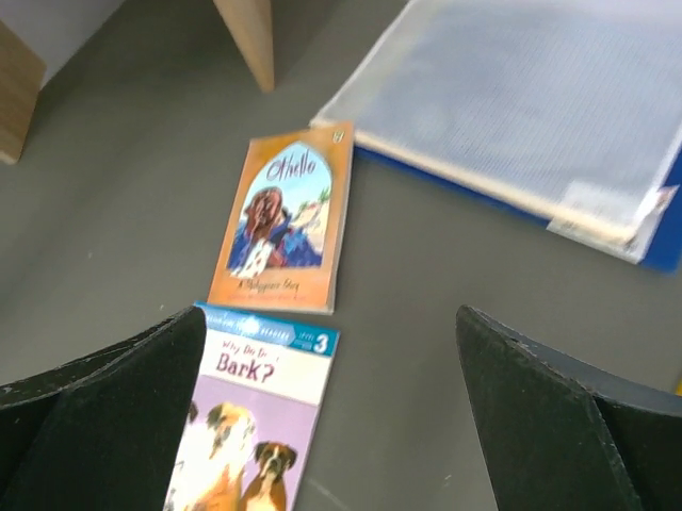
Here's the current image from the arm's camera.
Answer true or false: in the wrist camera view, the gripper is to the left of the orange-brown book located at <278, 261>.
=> false
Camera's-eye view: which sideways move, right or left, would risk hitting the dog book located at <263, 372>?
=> left
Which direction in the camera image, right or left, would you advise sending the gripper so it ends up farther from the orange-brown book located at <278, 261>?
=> right
